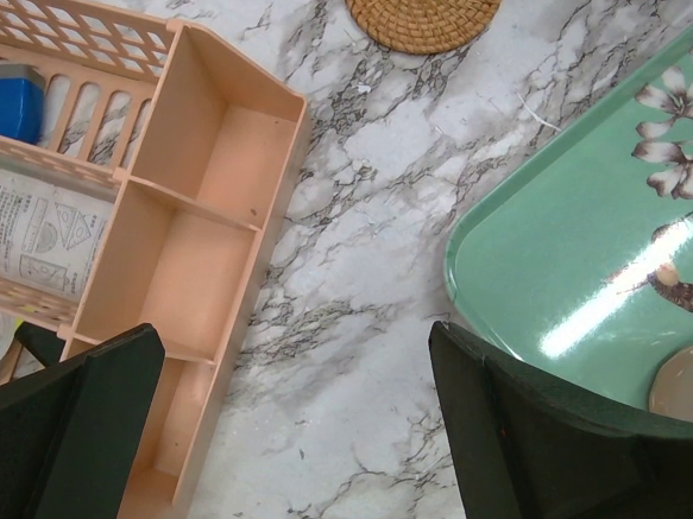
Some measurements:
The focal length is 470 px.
> how far is the woven coaster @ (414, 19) off the gripper centerline, left or right?
Roughly 7.4 cm to the right.
> What forward distance along the gripper's axis separates the fingertips from the woven coaster?
Approx. 24.6 cm.
